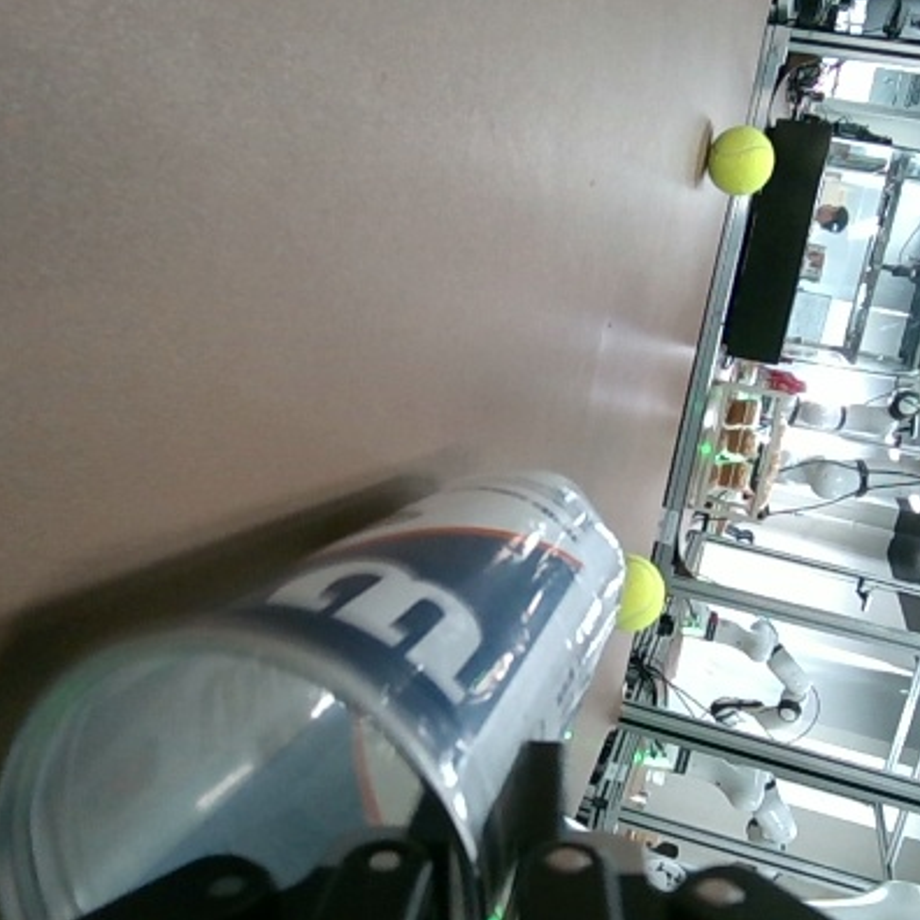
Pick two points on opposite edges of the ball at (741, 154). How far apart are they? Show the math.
Real size ≈ 6.4 cm
Endpoints: (741, 126), (741, 193)
Size in pixels = 193 - 126 = 67 px
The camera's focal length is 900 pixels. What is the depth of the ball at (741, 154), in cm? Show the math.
Distance = focal length × real size / size in pixels = 900 × 6.4 / 67 = 86.0 cm
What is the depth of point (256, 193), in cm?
17.2
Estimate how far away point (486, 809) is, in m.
0.133
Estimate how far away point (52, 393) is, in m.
0.133
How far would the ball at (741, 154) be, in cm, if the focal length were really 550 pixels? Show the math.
Distance = focal length × real size / size in pixels = 550 × 6.4 / 67 = 52.5 cm
